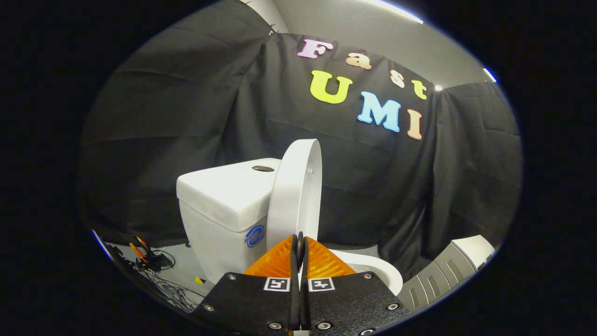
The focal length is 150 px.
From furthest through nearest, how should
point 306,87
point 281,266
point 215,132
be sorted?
point 306,87 > point 215,132 > point 281,266

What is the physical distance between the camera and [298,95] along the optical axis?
934 millimetres

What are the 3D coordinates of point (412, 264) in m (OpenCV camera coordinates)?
(0.865, 0.814, 0.748)

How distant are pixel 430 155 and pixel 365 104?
0.703m

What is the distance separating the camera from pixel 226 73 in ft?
2.290

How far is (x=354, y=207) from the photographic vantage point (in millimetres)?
1015

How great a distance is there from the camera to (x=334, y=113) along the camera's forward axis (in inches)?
37.78

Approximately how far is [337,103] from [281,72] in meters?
0.514

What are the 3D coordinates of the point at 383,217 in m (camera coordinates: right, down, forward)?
(0.638, 0.393, 1.043)

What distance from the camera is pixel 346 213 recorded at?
3.354ft

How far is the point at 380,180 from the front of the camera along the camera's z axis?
99.4cm

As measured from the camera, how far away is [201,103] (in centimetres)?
63.8

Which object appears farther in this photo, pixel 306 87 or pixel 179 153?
pixel 306 87

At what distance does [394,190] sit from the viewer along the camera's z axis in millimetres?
1006

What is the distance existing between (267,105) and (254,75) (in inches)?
13.29

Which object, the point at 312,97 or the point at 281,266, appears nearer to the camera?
the point at 281,266

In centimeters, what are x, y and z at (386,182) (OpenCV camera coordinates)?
(61.3, 6.7, 99.7)

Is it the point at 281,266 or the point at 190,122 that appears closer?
the point at 281,266

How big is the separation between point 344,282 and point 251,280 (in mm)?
53

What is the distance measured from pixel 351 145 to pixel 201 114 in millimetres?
966

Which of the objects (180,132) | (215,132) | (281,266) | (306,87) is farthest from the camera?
(306,87)

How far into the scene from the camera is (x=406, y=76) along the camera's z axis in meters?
0.945

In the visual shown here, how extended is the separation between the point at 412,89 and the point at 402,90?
0.167m
